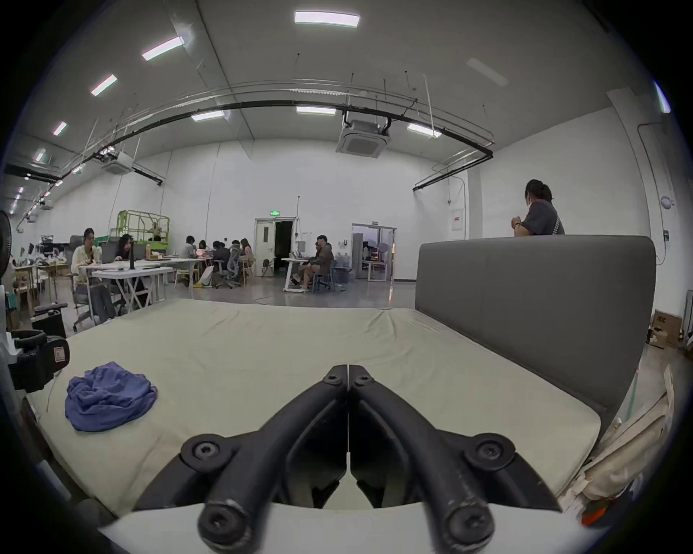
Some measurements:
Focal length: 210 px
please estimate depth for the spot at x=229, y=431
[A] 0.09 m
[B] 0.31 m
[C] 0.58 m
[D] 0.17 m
B
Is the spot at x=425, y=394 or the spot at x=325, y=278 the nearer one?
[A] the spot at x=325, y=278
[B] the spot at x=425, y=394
B
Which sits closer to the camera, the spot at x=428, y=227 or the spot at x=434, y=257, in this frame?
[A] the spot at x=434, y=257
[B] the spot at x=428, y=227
A
